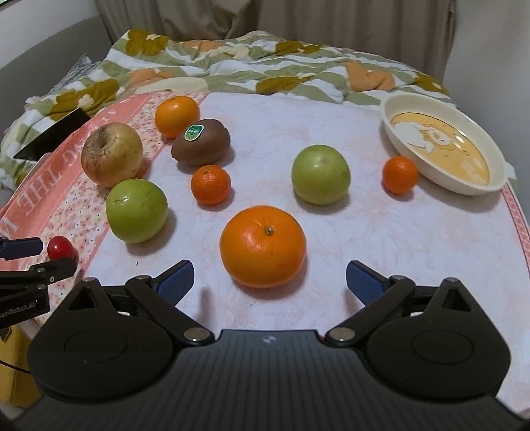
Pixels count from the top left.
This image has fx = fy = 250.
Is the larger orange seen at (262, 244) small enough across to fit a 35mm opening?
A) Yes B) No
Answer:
B
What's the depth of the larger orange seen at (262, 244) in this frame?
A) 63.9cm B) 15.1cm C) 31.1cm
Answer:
B
